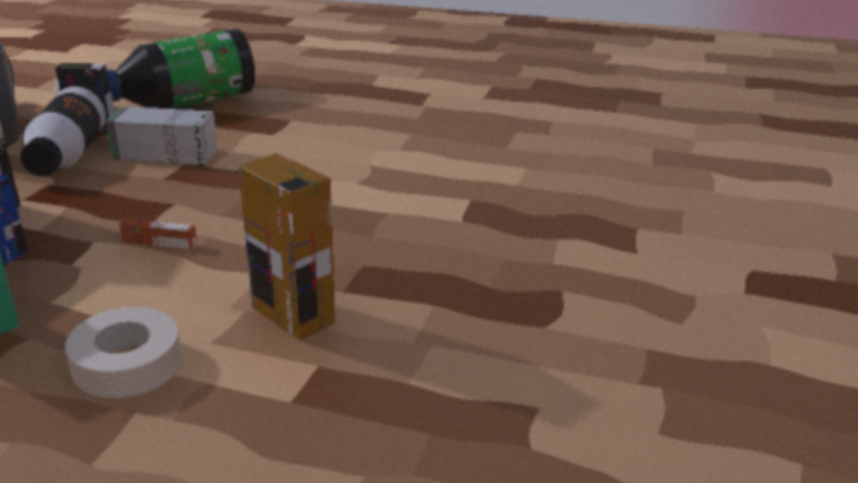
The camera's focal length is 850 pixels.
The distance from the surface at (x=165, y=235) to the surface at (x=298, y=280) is 16.0 cm.
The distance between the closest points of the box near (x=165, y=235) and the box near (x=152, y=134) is 13.2 cm.
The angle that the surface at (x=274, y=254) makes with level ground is 90 degrees.
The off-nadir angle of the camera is 61 degrees.
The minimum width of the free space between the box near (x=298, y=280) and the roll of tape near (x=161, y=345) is 5.7 cm.
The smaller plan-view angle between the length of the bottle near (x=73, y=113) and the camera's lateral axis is 88 degrees.
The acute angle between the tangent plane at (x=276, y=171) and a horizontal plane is 1 degree.
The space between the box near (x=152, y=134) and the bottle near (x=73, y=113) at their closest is 1.7 cm.
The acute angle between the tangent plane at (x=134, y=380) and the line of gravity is 0 degrees.
